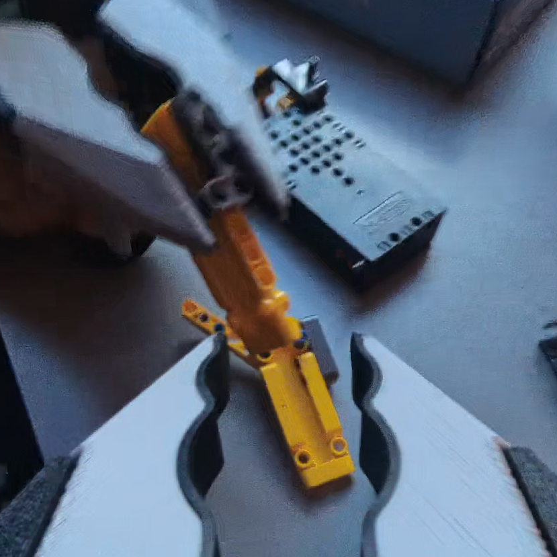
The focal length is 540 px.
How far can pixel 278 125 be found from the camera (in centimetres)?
31.8

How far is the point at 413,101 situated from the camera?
0.380 meters

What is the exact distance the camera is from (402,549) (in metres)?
0.069

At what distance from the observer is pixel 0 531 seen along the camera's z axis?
0.074m

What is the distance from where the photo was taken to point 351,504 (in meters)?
0.209

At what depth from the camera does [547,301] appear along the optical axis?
0.281m

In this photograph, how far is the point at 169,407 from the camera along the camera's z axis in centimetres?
10.4

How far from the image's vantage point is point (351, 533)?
0.201 meters
